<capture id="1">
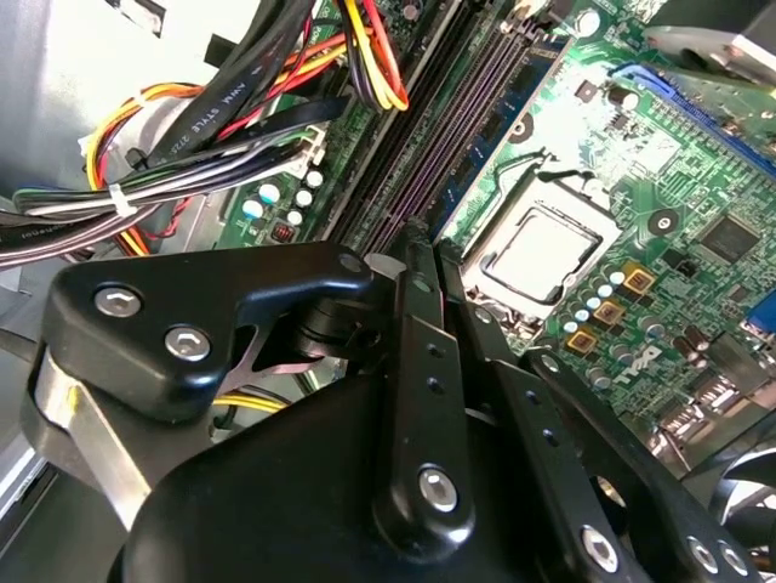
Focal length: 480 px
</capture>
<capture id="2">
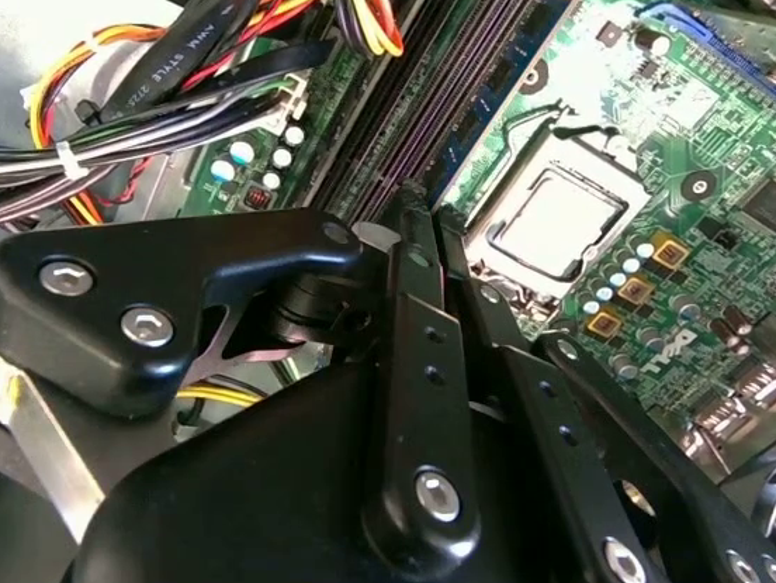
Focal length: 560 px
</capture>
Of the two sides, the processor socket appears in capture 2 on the right.
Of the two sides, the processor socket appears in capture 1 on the right.
